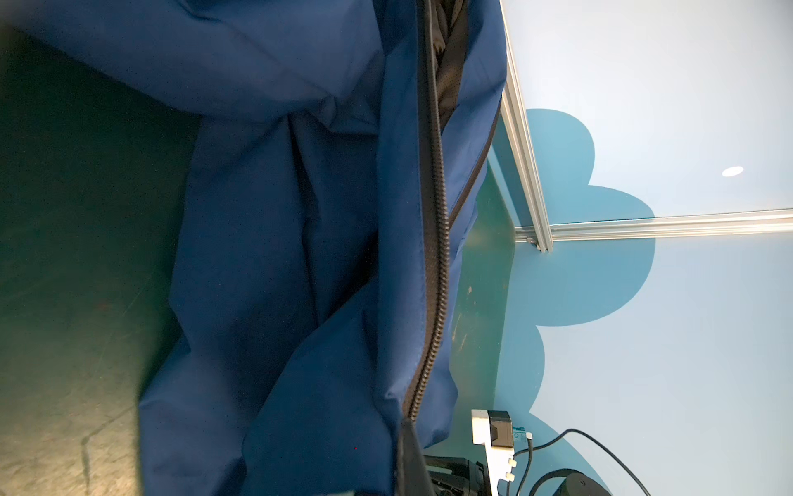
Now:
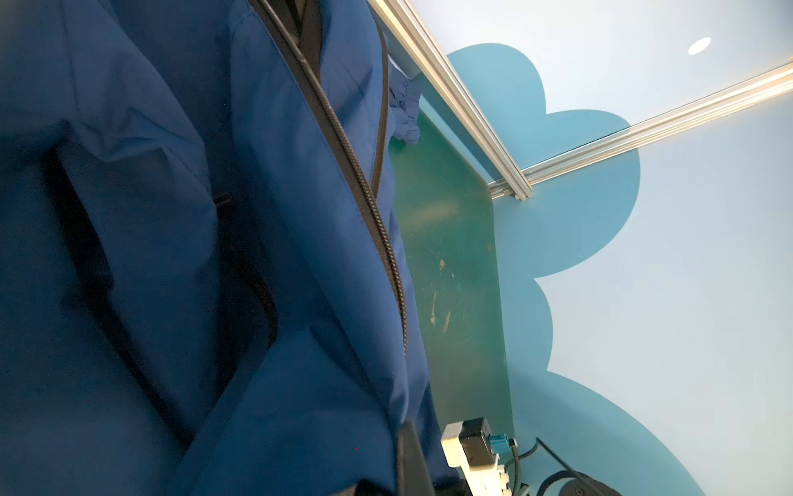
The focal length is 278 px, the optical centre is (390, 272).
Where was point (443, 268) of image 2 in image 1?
[469, 294]
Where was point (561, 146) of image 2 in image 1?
[591, 215]
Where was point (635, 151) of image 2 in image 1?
[652, 240]
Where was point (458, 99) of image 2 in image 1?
[522, 150]
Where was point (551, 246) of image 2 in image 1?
[559, 301]
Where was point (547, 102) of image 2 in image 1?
[592, 174]
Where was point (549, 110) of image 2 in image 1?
[591, 182]
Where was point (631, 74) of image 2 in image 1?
[670, 176]
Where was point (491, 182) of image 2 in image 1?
[517, 227]
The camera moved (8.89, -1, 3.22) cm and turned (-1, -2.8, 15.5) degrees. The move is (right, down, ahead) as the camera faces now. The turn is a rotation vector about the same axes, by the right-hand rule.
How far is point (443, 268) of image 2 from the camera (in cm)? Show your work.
In image 1: (469, 294)
Lens distortion: small
Corrected for the turn = (469, 294) rotated by (1, 2.8, -15.5) degrees = (486, 265)
Shift in x = 486 - 443 = 43 px
Pixels from centre = 486 - 390 = 96 px
Depth = (focal length × move right - pixels from centre × move ahead) / shift = (278 × 8.89 - 96 × 3.22) / 43 = (2471.42 - 309.12) / 43 = 2162.3 / 43 = 50.3 cm
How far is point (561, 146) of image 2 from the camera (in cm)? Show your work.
In image 1: (591, 215)
Lens distortion: small
Corrected for the turn = (591, 215) rotated by (1, 2.8, -15.5) degrees = (589, 152)
Shift in x = 589 - 561 = 28 px
Pixels from centre = 589 - 390 = 199 px
Depth = (focal length × move right - pixels from centre × move ahead) / shift = (278 × 8.89 - 199 × 3.22) / 28 = (2471.42 - 640.78) / 28 = 1830.64 / 28 = 65.4 cm
